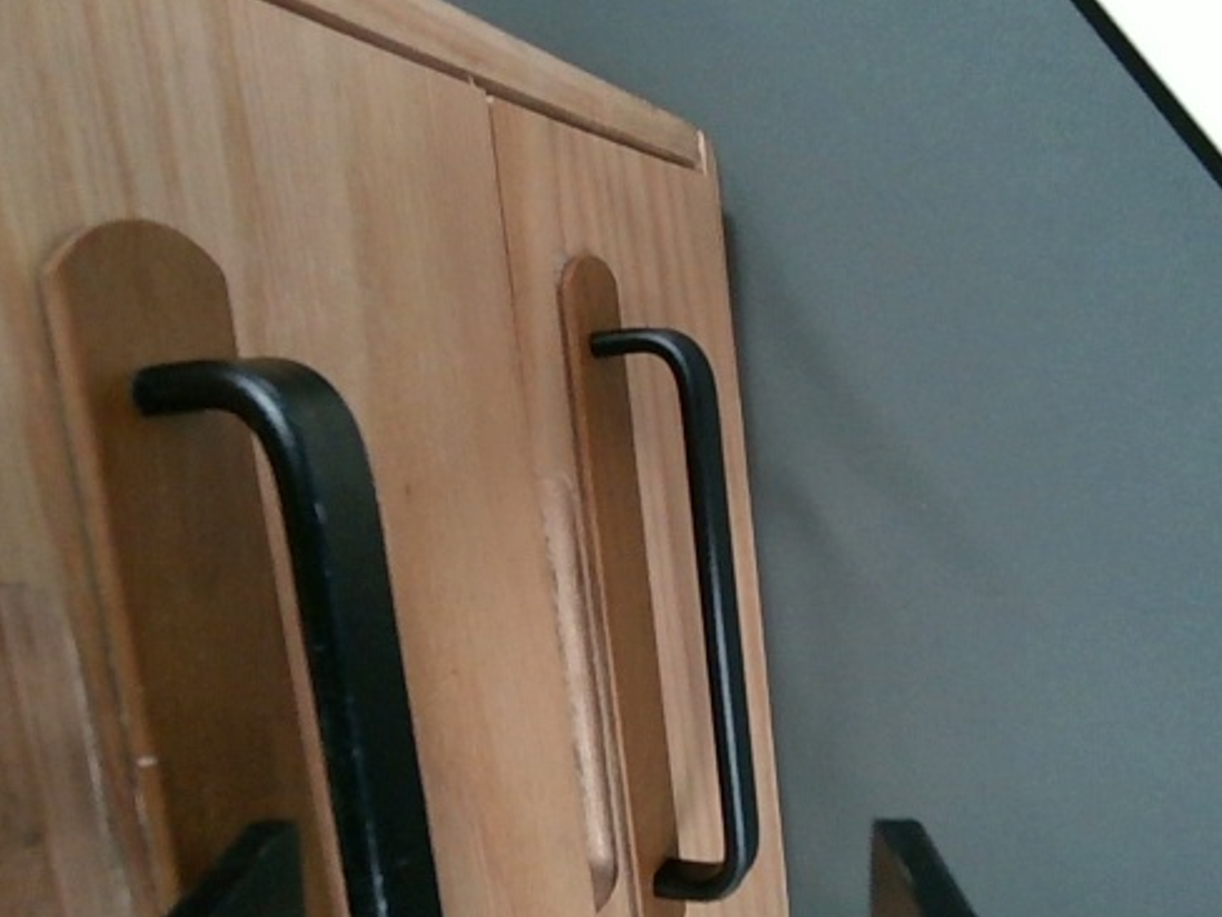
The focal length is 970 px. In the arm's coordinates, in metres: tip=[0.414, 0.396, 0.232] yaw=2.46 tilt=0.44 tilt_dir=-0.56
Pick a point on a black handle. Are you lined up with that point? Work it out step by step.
Black handle: pixel (684, 880)
Spot straight below the gripper: (891, 528)
Gap right in the picture ≈ -0.032 m
Gap up in the picture ≈ -0.084 m
Picture right, in the arm's axes = (cos(yaw), sin(yaw)) = (cos(2.46), sin(2.46)) = (-0.777, 0.630)
Picture up, in the arm's axes = (-sin(yaw), cos(yaw)) = (-0.630, -0.777)
Move = gap right * picture right + gap up * picture up = -0.032 * (-0.777, 0.630) + (-0.084) * (-0.630, -0.777) = (0.078, 0.045) m
Goal = tip + move = (0.414, 0.396) + (0.078, 0.045) = (0.492, 0.441) m
Length of the move = sqrt(0.078^2 + 0.045^2) = 0.090 m
Lined up (within 0.02 m)? 0.090 >= 0.02, so no
